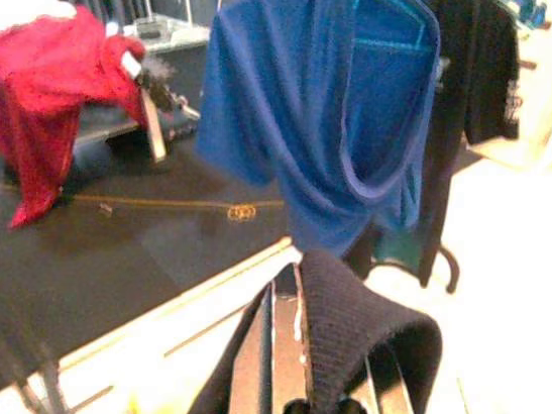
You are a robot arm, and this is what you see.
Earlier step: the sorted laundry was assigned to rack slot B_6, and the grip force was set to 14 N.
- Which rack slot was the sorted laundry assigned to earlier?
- Rack slot B_6.
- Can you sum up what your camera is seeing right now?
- I see a blue garment hanging in front of me, with red fabric off to the left, black fabric to the right, and a dark surface with a gold-coloured line behind them.
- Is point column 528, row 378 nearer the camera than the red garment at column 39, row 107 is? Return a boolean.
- True
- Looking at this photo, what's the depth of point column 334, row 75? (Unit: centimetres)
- About 60.2 cm.
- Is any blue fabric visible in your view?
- Yes, there is blue fabric in view.
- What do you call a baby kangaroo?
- A joey.
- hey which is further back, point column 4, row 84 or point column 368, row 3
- Point column 4, row 84.
